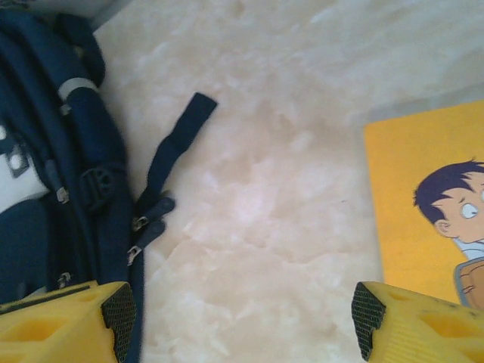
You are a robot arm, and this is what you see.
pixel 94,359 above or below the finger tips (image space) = Below
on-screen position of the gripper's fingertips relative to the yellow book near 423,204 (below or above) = Below
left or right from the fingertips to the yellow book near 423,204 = Right
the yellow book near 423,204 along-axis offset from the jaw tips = 0.074 m
